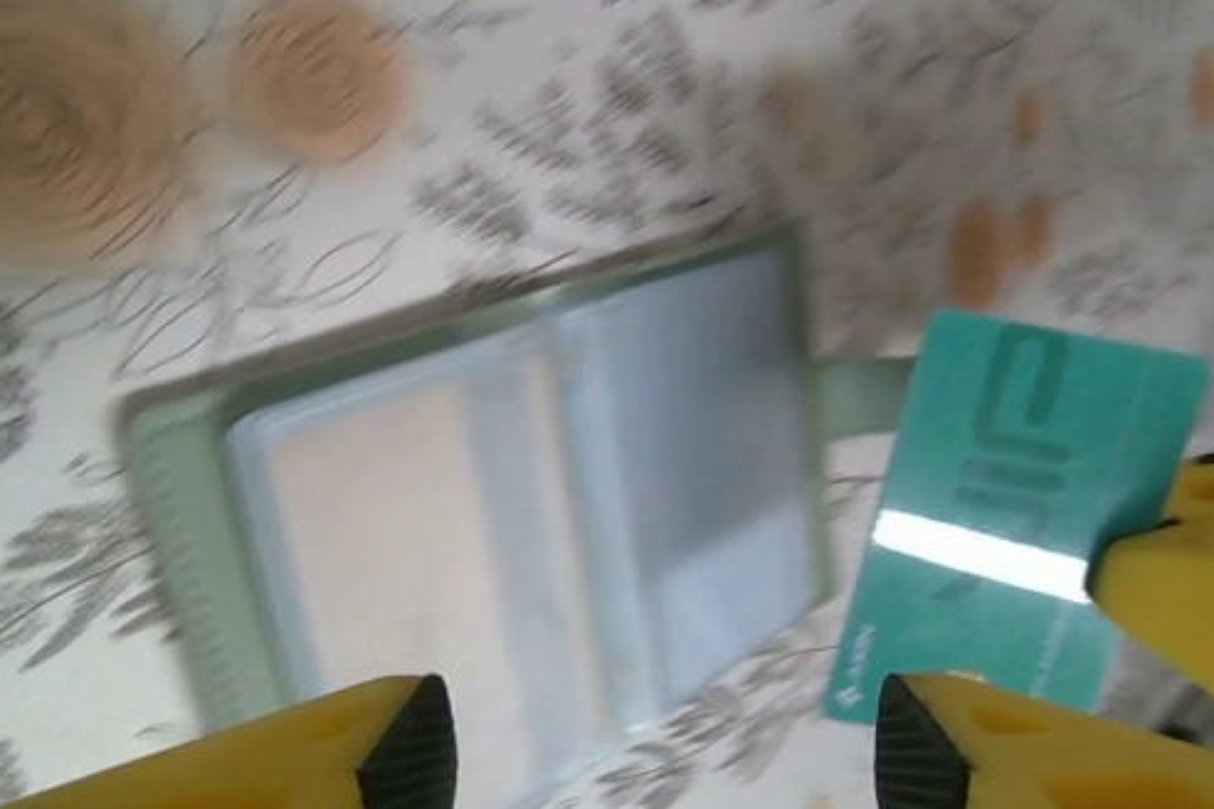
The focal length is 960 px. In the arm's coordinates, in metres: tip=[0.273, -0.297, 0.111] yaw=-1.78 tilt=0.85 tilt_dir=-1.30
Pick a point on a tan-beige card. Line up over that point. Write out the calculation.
Tan-beige card: at (356, 514)
Going straight down, the gripper lands at: (277, 548)
Gap right in the picture ≈ 0.013 m
Gap up in the picture ≈ 0.004 m
Picture right, in the arm's axes = (cos(yaw), sin(yaw)) = (cos(-1.78), sin(-1.78)) = (-0.208, -0.978)
Picture up, in the arm's axes = (-sin(yaw), cos(yaw)) = (0.978, -0.208)
Move = gap right × picture right + gap up × picture up = 0.013 × (-0.208, -0.978) + 0.004 × (0.978, -0.208) = (0.001, -0.014) m
Target = tip + move = (0.273, -0.297) + (0.001, -0.014) = (0.274, -0.311) m
Length of the move = √(0.001² + (-0.014)²) = 0.014 m
Lined up to begin with (within 0.02 m)? 0.014 < 0.02, so yes
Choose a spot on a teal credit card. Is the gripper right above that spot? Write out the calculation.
Teal credit card: at (1035, 504)
Going straight down, the gripper lands at: (277, 548)
Gap right in the picture ≈ 0.109 m
Gap up in the picture ≈ 0.000 m
Picture right, in the arm's axes = (cos(yaw), sin(yaw)) = (cos(-1.78), sin(-1.78)) = (-0.208, -0.978)
Picture up, in the arm's axes = (-sin(yaw), cos(yaw)) = (0.978, -0.208)
Move = gap right × picture right + gap up × picture up = 0.109 × (-0.208, -0.978) + 0.000 × (0.978, -0.208) = (-0.023, -0.107) m
Target = tip + move = (0.273, -0.297) + (-0.023, -0.107) = (0.250, -0.404) m
Length of the move = √((-0.023)² + (-0.107)²) = 0.109 m
Lined up (within 0.02 m)? 0.109 ≥ 0.02, so no
